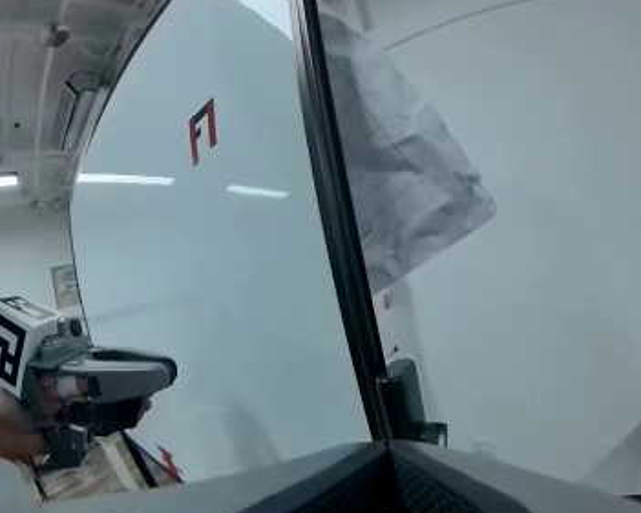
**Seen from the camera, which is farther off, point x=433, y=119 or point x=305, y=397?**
point x=305, y=397

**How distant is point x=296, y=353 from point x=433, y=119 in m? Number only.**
0.206

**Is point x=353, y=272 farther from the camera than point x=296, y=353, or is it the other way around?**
point x=296, y=353

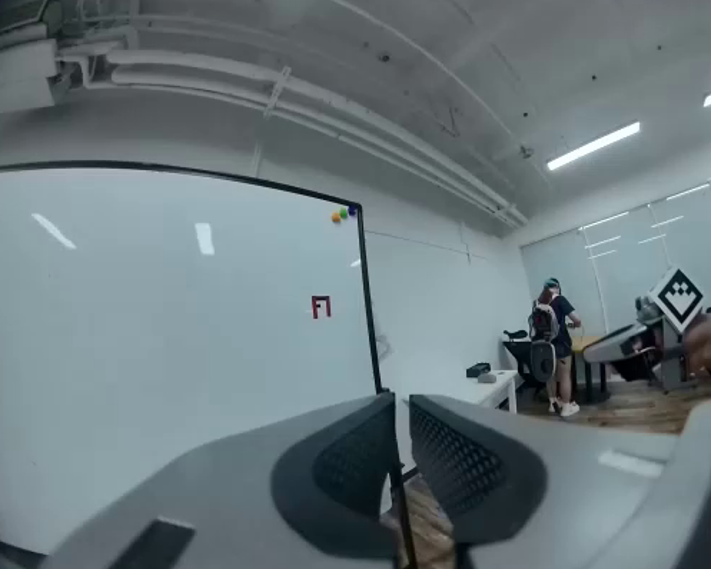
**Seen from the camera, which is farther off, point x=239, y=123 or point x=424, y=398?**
point x=239, y=123

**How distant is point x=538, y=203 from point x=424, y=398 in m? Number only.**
4.362

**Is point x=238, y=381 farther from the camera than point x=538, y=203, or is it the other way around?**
point x=538, y=203

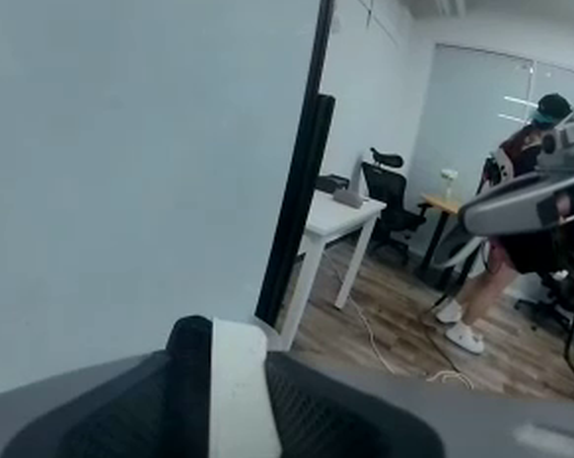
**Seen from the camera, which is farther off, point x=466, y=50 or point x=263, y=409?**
point x=466, y=50

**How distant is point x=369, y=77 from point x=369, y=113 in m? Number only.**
0.337

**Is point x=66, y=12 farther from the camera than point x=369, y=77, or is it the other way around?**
point x=369, y=77

